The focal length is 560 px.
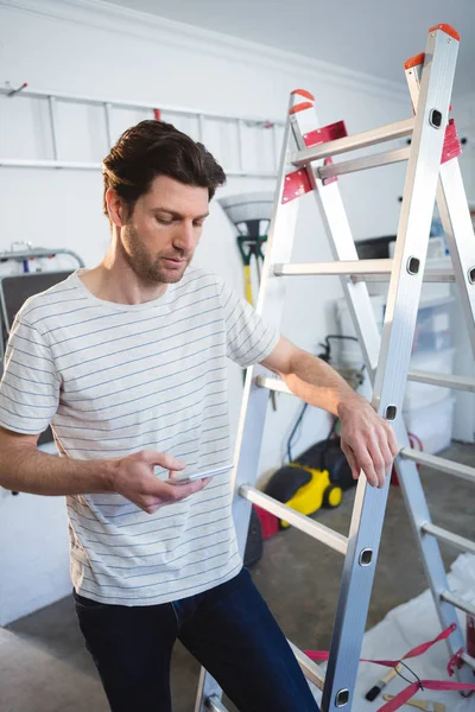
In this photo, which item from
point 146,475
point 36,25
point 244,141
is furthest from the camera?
point 244,141

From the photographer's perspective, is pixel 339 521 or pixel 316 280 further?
pixel 316 280

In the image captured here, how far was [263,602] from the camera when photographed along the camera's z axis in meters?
1.32

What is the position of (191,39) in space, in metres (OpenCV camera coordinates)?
(-0.23, -1.61, 2.84)

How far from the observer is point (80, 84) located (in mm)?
2480

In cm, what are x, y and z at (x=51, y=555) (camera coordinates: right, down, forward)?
(-87, 94, 261)

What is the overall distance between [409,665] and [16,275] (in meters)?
2.16

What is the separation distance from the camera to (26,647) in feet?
7.67

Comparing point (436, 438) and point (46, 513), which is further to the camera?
point (436, 438)

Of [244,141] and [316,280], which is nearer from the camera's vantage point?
[244,141]

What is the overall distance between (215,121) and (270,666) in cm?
268

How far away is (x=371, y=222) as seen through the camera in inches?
164

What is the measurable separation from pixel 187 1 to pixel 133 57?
36 cm

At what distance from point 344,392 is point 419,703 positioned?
1.26m

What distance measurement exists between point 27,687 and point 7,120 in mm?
2253

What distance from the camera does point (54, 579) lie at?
104 inches

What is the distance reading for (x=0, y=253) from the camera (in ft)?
7.55

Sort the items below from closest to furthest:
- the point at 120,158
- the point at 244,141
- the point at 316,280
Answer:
the point at 120,158 → the point at 244,141 → the point at 316,280

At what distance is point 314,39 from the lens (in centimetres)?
310

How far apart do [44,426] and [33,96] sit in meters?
1.81

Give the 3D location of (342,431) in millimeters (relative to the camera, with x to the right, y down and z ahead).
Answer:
(208, 149, 1103)

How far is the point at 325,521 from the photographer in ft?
10.6

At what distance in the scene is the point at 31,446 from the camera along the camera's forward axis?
112cm
